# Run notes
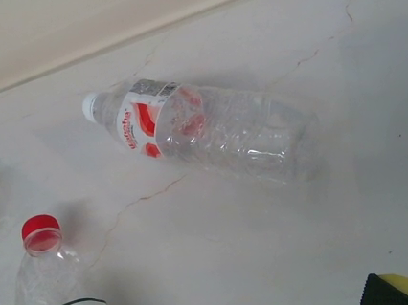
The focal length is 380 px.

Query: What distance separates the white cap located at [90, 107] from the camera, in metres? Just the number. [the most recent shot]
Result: 0.371
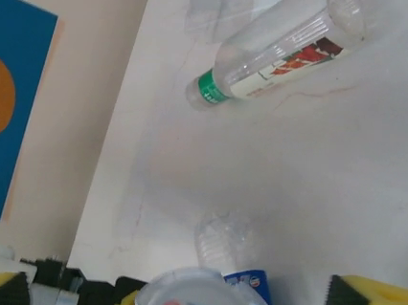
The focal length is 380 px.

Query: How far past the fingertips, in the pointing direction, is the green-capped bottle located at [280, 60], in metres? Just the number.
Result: 0.264
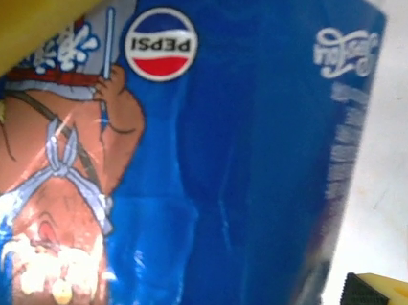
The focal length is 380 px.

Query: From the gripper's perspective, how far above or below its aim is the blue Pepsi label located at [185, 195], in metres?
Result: up: 0.046
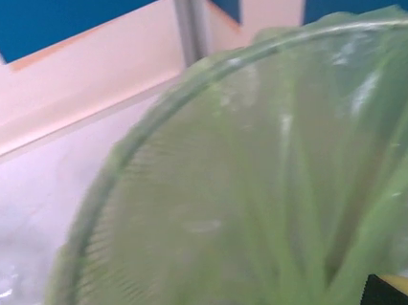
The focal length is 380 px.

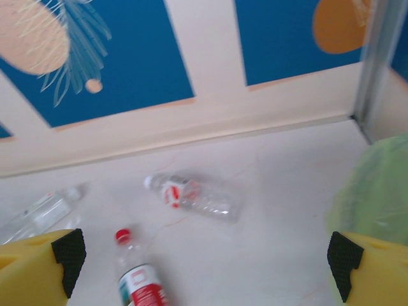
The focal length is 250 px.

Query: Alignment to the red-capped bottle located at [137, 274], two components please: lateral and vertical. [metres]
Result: left: 0.111 / down: 0.290
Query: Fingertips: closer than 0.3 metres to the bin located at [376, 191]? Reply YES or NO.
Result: YES
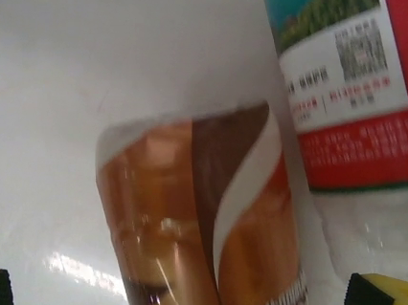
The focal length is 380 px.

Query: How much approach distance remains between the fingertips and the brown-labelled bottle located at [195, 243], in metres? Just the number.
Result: 0.008
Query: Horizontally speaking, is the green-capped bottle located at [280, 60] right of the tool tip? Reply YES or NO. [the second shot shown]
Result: YES
